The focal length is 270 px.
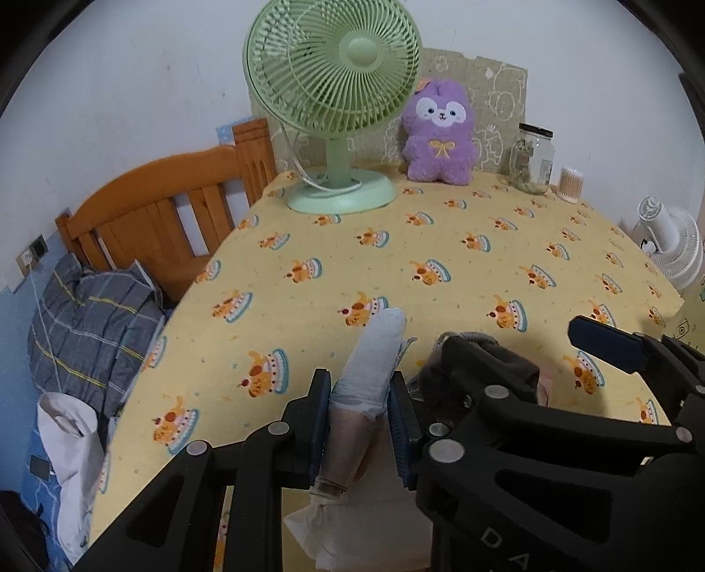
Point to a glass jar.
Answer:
[532, 159]

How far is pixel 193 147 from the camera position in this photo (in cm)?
45.9

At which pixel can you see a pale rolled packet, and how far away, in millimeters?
(368, 374), 110 millimeters

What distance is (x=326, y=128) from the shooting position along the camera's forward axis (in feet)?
0.810

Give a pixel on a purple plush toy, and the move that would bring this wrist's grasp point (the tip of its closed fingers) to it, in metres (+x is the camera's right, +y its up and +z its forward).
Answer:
(441, 132), offset (0.144, 0.329, 0.241)

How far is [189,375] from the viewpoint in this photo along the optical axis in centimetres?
16.8

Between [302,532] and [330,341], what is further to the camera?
[330,341]

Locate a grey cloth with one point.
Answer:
(494, 352)

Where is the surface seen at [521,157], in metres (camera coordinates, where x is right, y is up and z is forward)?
(0.312, 0.283, 0.382)

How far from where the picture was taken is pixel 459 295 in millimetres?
213

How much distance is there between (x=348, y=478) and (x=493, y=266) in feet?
0.768

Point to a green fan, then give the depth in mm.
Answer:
[333,97], 210 mm

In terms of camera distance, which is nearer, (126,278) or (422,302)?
(422,302)

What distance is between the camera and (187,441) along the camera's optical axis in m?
0.130

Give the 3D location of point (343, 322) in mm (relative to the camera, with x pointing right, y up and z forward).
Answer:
(-8, -11, 200)

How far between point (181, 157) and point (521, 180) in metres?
0.727

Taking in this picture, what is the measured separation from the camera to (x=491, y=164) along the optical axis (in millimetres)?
486

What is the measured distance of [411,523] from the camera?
3.85 inches

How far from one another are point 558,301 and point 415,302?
140mm

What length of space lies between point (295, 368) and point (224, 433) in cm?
6.3

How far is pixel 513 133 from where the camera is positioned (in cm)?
42.5

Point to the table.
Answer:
(441,247)
